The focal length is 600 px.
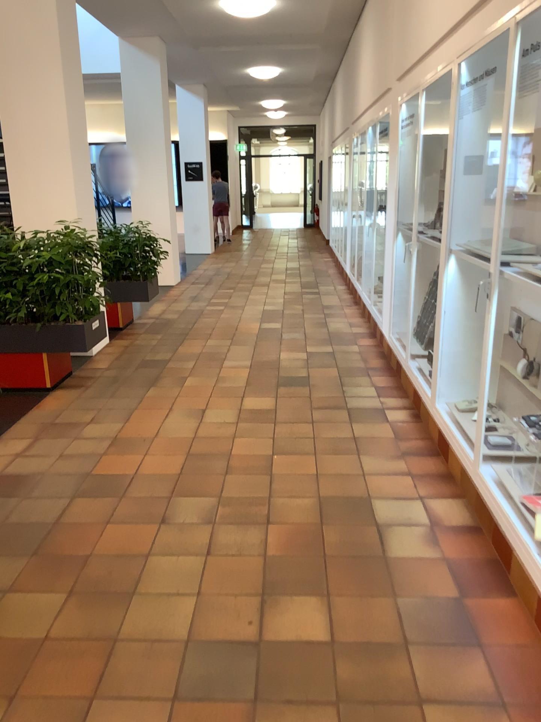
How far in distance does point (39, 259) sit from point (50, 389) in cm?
99

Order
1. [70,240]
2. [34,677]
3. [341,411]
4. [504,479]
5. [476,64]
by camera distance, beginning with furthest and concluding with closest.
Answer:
[70,240]
[341,411]
[476,64]
[504,479]
[34,677]

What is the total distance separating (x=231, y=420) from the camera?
401cm

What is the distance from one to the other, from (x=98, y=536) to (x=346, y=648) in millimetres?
1243

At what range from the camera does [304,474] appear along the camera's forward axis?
3271 millimetres

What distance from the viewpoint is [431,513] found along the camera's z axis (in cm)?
287

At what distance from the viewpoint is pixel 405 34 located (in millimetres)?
4238

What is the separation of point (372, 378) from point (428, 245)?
122cm

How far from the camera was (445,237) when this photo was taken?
353 centimetres

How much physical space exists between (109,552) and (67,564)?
18 cm

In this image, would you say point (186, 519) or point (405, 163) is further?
point (405, 163)

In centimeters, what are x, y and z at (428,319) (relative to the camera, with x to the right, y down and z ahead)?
(106, -23, 401)

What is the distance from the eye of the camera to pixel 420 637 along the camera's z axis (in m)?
2.08

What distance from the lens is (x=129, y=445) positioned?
3.65 m

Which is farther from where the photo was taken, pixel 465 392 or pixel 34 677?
pixel 465 392

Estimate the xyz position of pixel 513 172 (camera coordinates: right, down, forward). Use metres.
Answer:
(1.01, -0.75, 2.48)

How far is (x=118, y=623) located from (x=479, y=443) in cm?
200

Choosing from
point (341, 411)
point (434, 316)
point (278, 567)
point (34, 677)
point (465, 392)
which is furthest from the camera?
point (341, 411)

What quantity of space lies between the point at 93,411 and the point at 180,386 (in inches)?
28.7

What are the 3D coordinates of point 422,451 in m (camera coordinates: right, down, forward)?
(0.90, 0.58, 3.53)

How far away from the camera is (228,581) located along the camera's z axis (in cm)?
240

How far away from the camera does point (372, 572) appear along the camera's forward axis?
2.44 m

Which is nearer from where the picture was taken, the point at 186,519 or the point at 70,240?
the point at 186,519
